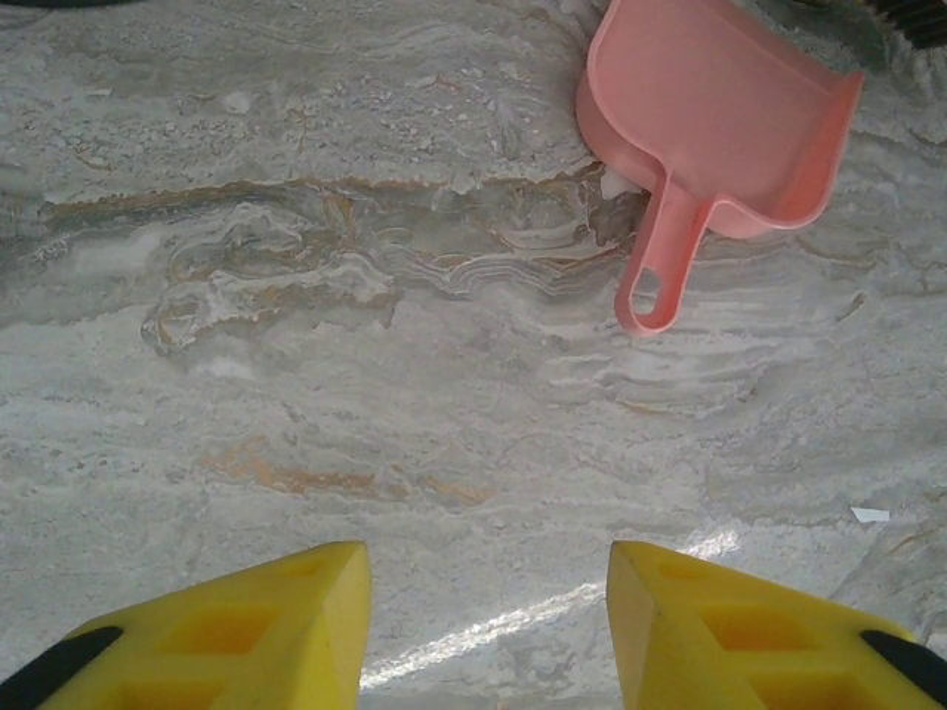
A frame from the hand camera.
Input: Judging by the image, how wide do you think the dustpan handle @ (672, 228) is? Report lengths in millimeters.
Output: 25 mm.
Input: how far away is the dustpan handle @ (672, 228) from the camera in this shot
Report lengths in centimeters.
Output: 25.8 cm.
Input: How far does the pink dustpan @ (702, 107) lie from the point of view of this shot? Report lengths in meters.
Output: 0.298 m.
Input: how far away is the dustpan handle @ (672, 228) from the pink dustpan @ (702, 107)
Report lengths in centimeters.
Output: 8.7 cm.
